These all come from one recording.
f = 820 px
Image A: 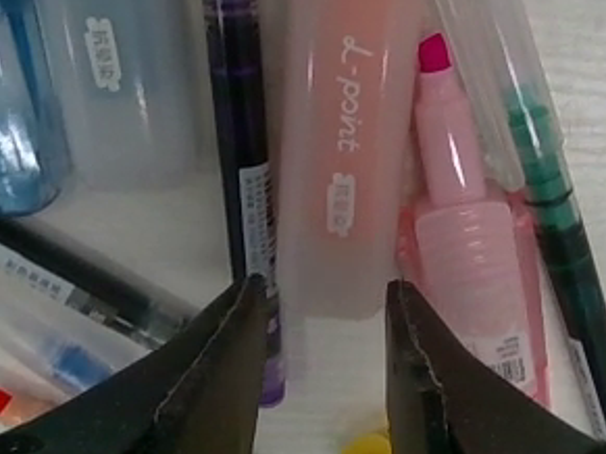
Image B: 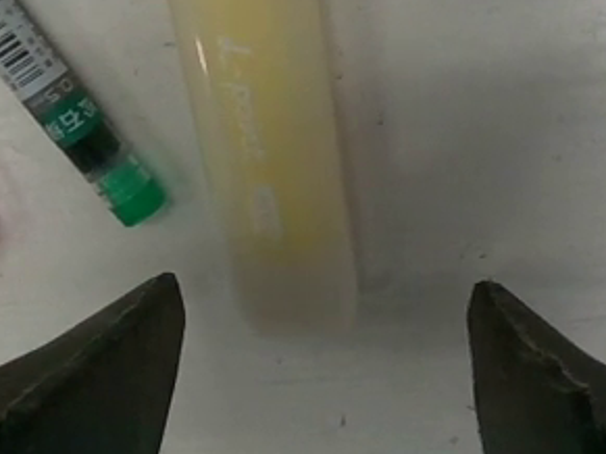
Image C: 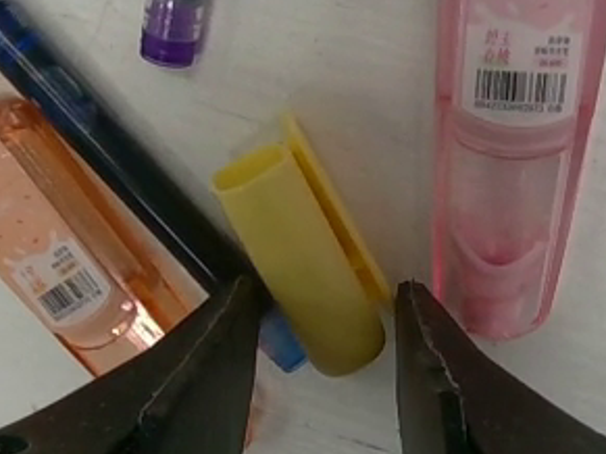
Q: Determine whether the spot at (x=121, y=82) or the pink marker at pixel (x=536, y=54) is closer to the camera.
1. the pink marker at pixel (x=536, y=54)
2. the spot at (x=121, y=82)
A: 1
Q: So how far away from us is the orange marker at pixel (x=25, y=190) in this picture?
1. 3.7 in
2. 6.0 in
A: 2
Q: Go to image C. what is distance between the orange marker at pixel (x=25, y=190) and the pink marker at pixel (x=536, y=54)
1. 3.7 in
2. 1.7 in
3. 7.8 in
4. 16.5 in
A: 1
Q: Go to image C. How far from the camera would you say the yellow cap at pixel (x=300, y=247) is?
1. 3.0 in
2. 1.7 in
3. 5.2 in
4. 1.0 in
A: 3
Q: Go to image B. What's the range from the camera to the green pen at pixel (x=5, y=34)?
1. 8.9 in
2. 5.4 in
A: 2
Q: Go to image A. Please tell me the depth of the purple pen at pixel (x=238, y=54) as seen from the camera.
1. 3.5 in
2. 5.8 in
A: 2
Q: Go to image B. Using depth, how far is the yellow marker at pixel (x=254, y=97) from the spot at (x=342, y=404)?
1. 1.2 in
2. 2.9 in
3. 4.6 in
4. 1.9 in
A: 2
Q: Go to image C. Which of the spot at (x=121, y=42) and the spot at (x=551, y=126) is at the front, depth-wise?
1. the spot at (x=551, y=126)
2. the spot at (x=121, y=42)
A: 1
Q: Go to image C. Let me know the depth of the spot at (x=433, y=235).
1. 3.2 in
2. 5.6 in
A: 2
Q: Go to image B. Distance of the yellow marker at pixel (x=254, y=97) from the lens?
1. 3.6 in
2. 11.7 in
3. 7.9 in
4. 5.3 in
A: 4
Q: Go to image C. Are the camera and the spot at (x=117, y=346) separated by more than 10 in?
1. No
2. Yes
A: 1
